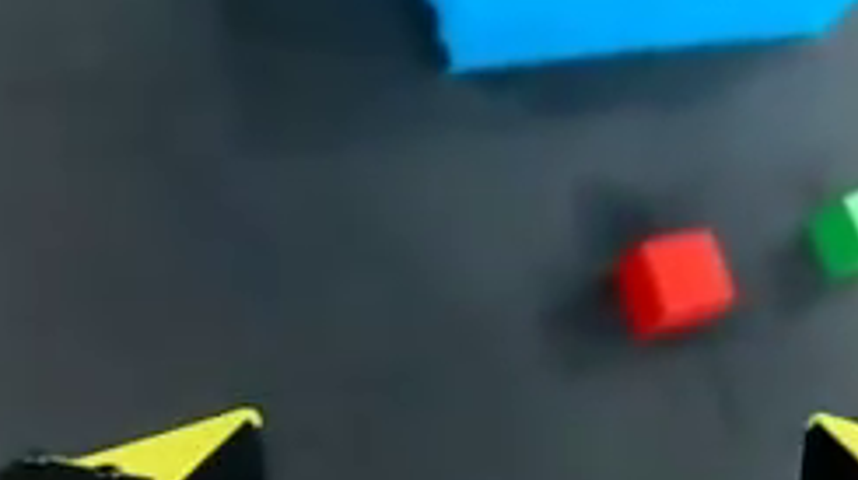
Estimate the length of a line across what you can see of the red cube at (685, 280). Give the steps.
Actual size ≈ 4.4 cm
Endpoints: (619, 297), (731, 269)
Size in pixels = sqrt((731 - 619)^2 + (297 - 269)^2) = 115 px
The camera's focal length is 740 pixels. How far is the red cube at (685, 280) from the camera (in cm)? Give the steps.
Distance from the camera = focal length * actual size / size in pixels = 740 * 4.4 / 115 = 28.3 cm
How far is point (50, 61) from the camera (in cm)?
26.0
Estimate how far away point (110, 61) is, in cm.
27.0
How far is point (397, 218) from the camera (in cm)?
27.6
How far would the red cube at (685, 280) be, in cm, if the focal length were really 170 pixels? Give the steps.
Distance from the camera = focal length * actual size / size in pixels = 170 * 4.4 / 115 = 6.5 cm
